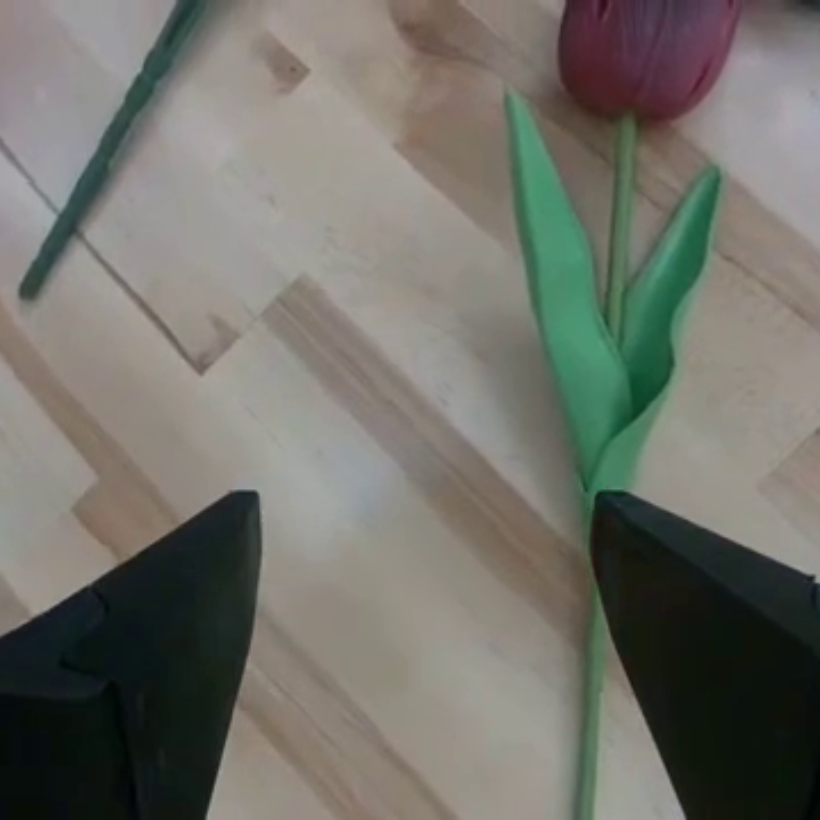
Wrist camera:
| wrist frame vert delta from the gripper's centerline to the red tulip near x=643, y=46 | 7.3 centimetres up |
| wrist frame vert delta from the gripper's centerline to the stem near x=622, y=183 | 4.1 centimetres up |
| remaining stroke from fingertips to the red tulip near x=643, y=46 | 9.6 centimetres |
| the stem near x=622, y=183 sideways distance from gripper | 5.5 centimetres to the right |
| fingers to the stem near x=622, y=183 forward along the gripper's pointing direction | 10.6 centimetres |
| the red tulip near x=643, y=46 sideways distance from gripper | 5.3 centimetres to the right |
